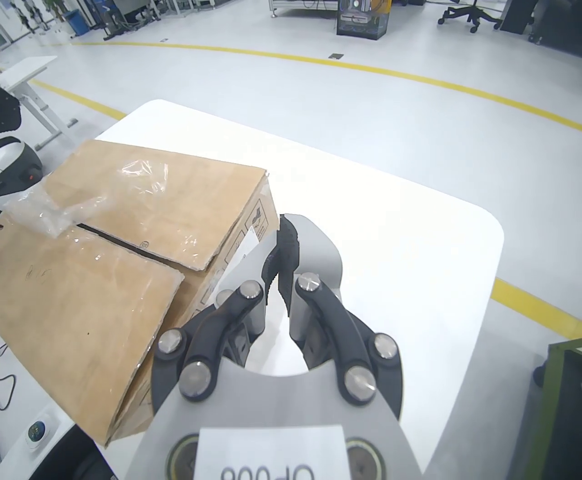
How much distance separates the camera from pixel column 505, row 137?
~50.1 in

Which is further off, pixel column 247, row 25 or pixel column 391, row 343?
Pixel column 247, row 25

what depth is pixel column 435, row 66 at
~69.8 in

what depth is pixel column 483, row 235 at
~12.3 in

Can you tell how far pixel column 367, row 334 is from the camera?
~2.9 in

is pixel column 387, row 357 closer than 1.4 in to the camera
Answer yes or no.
No

